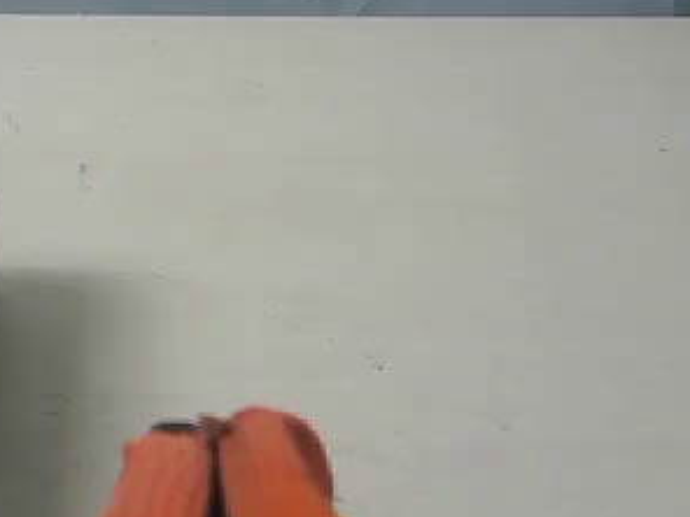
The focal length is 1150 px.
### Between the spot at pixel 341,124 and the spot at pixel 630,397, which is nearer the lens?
Between the spot at pixel 630,397 and the spot at pixel 341,124, the one closer to the camera is the spot at pixel 630,397.

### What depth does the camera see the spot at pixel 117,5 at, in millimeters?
The camera's distance to the spot at pixel 117,5 comes out to 741 millimetres.

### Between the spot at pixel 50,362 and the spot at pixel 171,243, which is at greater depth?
Of the spot at pixel 50,362 and the spot at pixel 171,243, the one farther from the camera is the spot at pixel 171,243.

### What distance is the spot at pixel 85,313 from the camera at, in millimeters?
The distance from the camera to the spot at pixel 85,313 is 437 millimetres.

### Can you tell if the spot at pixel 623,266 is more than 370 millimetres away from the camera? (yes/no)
yes

